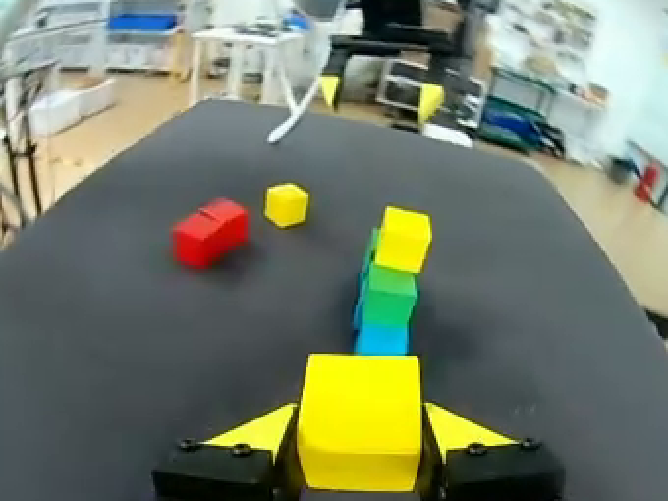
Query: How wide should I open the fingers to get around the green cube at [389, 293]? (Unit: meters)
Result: About 0.034 m.
